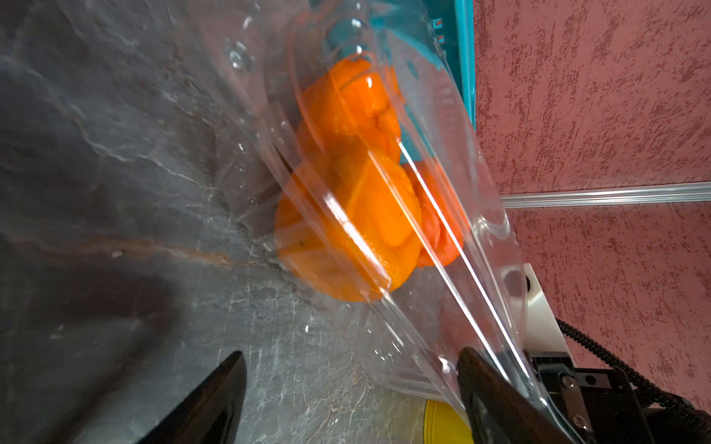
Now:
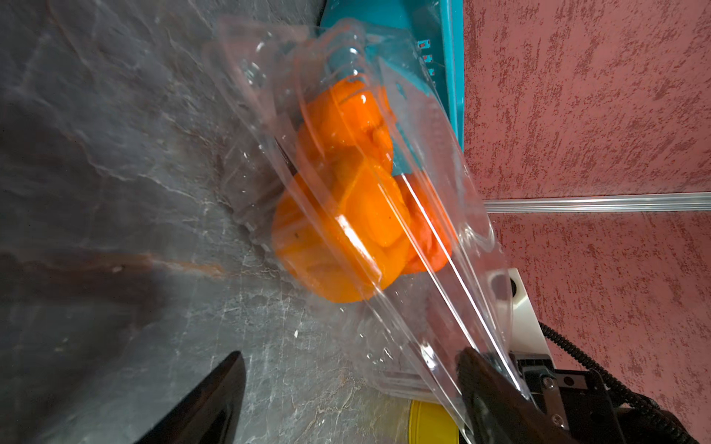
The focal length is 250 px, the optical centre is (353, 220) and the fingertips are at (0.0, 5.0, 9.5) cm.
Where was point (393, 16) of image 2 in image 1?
out of view
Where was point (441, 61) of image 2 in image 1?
[454, 38]
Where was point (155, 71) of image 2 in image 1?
[155, 49]
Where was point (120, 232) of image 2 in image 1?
[120, 215]
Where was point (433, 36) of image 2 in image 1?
[445, 10]
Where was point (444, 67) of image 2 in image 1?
[458, 46]
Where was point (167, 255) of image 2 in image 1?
[170, 241]
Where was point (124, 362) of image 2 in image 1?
[126, 352]
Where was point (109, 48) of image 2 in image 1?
[106, 21]
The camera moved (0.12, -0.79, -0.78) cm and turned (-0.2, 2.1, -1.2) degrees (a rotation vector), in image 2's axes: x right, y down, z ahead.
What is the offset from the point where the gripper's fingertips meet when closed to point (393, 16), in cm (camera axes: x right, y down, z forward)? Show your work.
Match in image 1: out of view, so can't triangulate
Estimated depth: about 18.9 cm
Right of the camera: about 3.1 cm
Down from the camera: about -14.5 cm
From the fingertips = (right, down, depth) - fingertips = (3.1, -14.5, 18.9) - (0.0, 5.0, 9.5) = (3.1, -19.5, 9.4) cm
Between the fingers? no
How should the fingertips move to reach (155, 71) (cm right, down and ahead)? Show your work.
Match in image 1: (155, 49)
Lens distortion: small
Corrected for the turn = (155, 49) rotated by (0.2, -2.1, 1.2) degrees = (143, 38)
Disparity in y = 38 - 71 = -33 px
Pixels from centre = 38 - 220 = -182 px
Depth = (focal length * move down - pixels from centre * move ahead) / disparity = (250 * (-0.79) - (-182) * (-0.78)) / (-33) = (-197.5 - 141.96) / (-33) = -339.46 / (-33) = 10.3 cm
Right of the camera: about -8.2 cm
Down from the camera: about -5.8 cm
From the fingertips = (right, down, depth) - fingertips = (-8.2, -5.8, 10.3) - (0.0, 5.0, 9.5) = (-8.2, -10.8, 0.8) cm
Between the fingers? no
